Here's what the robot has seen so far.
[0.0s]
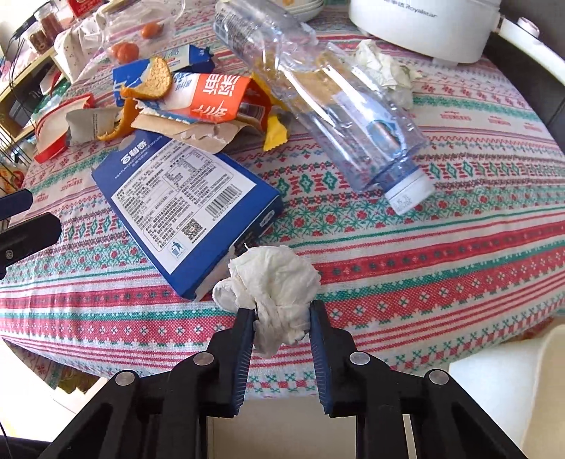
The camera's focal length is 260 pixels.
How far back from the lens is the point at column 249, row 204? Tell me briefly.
Estimated at 16 cm.
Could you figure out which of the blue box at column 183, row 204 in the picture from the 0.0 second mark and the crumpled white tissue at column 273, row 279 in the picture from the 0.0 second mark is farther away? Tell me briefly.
The blue box lies farther out.
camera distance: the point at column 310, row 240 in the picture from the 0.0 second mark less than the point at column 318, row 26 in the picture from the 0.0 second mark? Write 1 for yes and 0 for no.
1
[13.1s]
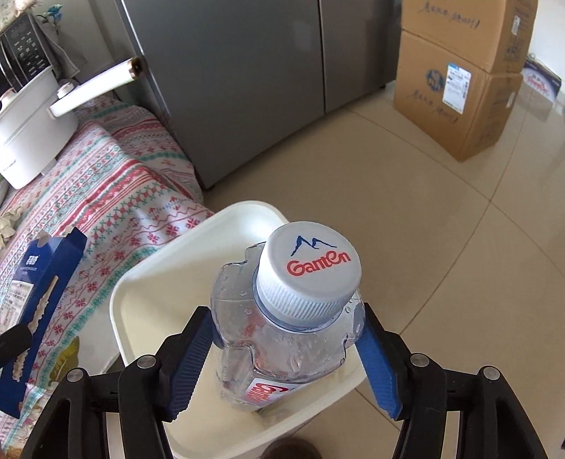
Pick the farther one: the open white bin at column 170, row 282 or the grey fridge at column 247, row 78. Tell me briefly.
My answer is the grey fridge.
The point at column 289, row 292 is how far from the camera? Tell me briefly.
7 cm from the camera.
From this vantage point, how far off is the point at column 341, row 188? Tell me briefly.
It's 63 cm away.
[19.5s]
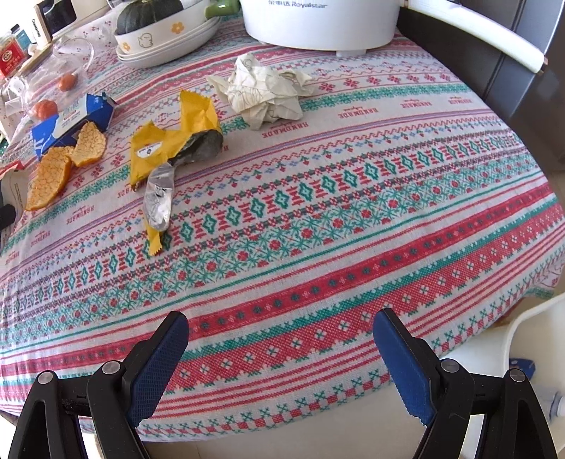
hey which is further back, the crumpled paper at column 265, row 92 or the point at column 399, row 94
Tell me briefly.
Farther: the point at column 399, row 94
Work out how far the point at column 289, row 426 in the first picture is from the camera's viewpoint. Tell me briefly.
It's 38 cm away.
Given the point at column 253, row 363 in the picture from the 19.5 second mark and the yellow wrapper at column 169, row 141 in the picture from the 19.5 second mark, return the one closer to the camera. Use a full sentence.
The point at column 253, row 363 in the picture from the 19.5 second mark sits closer.
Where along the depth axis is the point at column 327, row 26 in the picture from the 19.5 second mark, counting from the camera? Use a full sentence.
The point at column 327, row 26 in the picture from the 19.5 second mark sits about 22 cm away.
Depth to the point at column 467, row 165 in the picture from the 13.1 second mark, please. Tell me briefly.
I'd say 63 cm.
